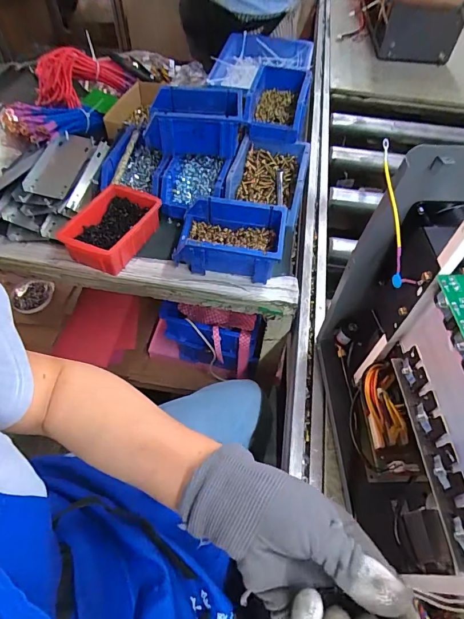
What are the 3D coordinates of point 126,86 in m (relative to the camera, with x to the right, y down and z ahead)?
(-0.228, -0.480, 0.814)

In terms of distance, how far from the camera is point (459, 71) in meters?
1.013

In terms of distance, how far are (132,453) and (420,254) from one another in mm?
306

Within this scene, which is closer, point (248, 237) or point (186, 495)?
point (186, 495)

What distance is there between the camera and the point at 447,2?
919 millimetres

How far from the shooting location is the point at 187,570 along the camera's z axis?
0.484 metres

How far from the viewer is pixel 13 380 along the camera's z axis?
290 millimetres

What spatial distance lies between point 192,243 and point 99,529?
37.7 cm

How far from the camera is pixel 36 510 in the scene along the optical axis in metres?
0.261

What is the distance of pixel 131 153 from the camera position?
686mm

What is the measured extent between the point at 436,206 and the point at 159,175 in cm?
42.7

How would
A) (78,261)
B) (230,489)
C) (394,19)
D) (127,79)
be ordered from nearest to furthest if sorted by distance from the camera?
1. (230,489)
2. (78,261)
3. (127,79)
4. (394,19)

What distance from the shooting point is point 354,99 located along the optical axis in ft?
3.382

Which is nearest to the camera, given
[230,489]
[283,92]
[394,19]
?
[230,489]

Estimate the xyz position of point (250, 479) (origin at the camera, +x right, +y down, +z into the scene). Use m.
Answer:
(0.012, 0.114, 0.252)

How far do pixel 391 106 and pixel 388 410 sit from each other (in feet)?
3.063

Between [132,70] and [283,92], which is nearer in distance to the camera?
[283,92]

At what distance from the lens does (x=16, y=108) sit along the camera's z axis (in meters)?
0.659

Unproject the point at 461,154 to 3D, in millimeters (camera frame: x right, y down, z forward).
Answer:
(201, -136, 331)

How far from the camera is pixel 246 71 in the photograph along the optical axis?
84.9 cm

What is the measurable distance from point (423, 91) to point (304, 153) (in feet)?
1.950

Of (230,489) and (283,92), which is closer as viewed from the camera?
(230,489)

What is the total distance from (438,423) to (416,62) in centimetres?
117.6
